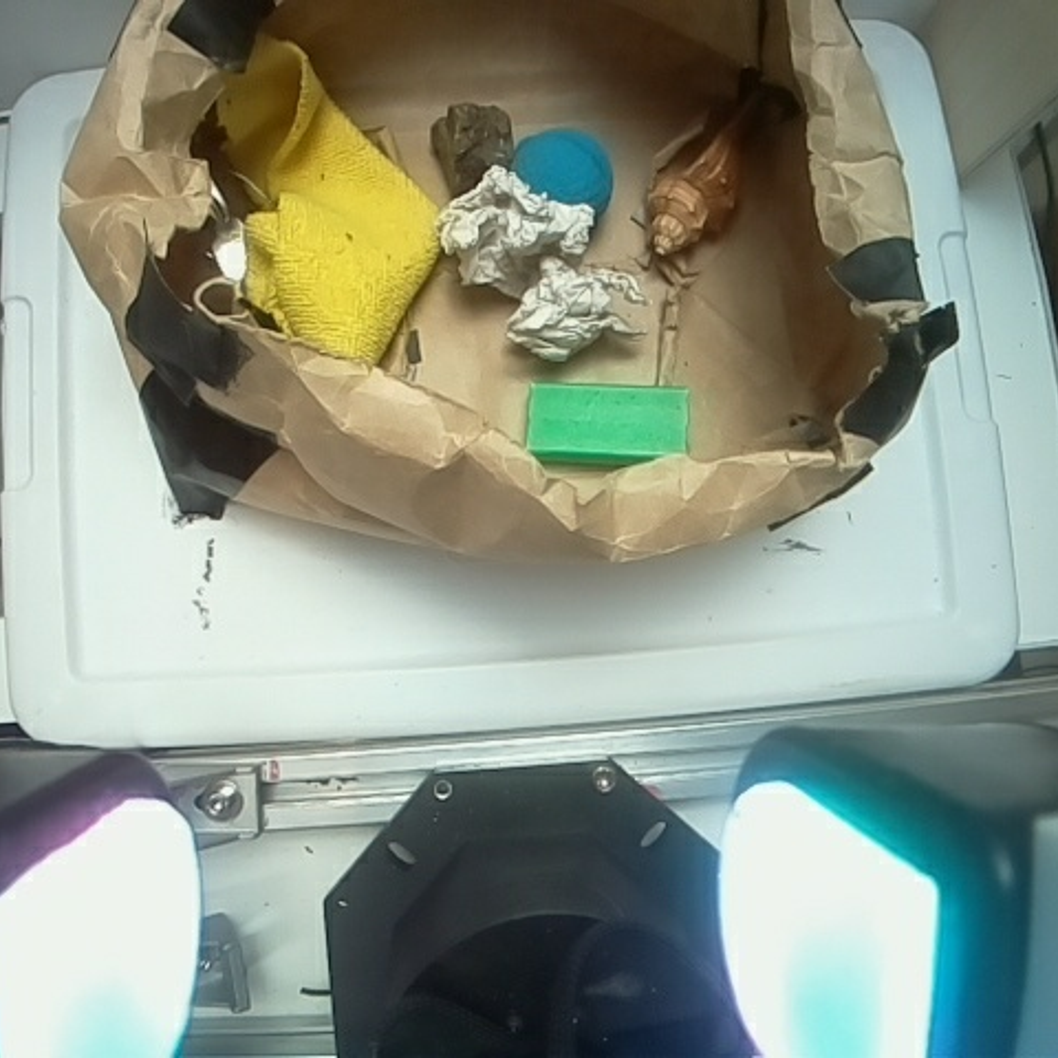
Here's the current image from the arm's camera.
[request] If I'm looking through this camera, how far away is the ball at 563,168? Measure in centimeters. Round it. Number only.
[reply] 26
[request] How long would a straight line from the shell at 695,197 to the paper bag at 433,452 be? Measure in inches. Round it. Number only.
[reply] 7
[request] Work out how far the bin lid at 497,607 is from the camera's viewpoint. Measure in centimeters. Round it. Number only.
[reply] 29
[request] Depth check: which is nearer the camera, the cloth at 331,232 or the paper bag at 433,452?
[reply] paper bag
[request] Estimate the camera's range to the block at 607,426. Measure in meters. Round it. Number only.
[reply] 0.28
